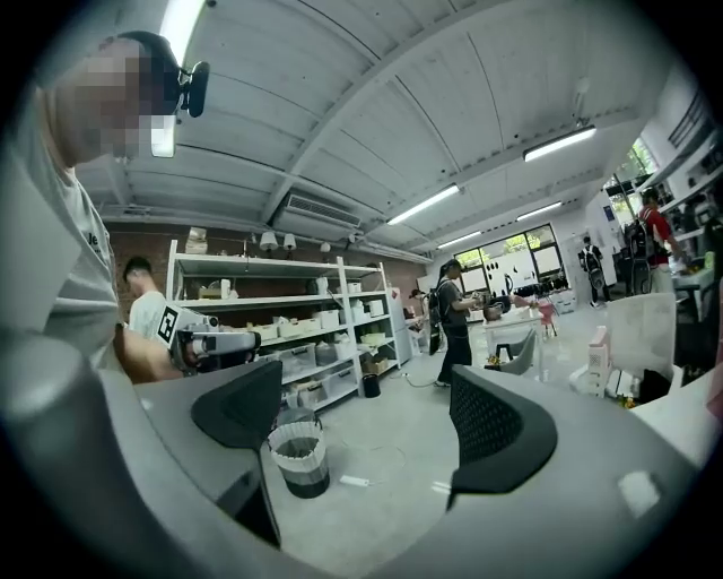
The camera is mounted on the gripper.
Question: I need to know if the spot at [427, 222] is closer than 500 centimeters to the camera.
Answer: yes

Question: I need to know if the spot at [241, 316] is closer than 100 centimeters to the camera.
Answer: no

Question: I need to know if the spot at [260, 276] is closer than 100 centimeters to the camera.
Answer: no

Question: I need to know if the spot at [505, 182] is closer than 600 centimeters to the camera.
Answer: yes

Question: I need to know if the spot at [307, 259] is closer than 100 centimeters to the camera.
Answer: no

